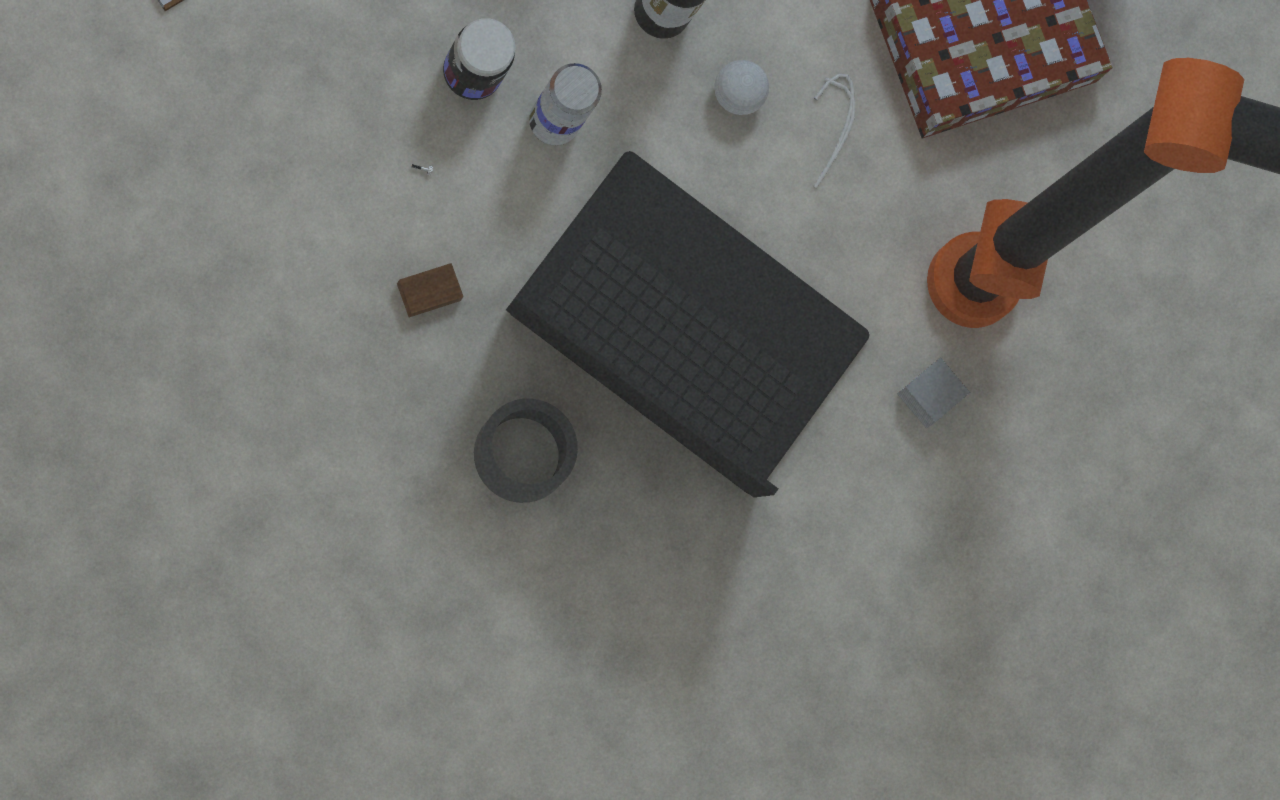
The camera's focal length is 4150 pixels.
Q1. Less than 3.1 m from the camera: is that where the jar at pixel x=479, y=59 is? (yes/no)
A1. no

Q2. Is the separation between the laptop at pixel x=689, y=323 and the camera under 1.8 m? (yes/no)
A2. no

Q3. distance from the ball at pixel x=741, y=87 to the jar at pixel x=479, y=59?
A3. 0.28 m

